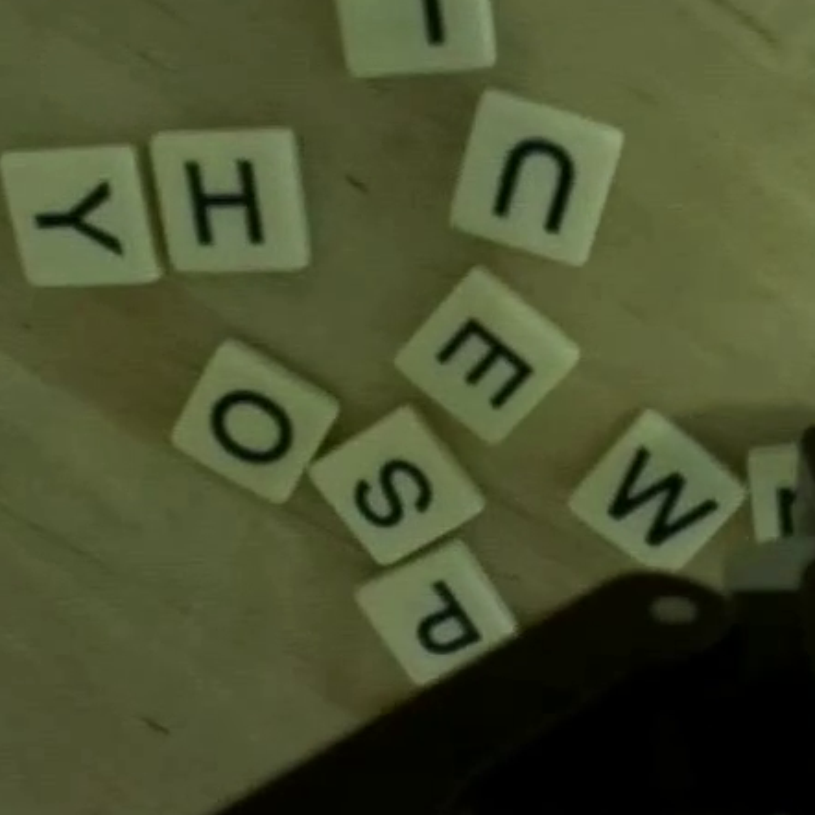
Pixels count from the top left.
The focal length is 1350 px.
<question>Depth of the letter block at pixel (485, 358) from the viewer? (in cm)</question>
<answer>Approximately 18.2cm.</answer>
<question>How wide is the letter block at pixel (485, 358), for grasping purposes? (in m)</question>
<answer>About 0.019m, judging by the image.</answer>
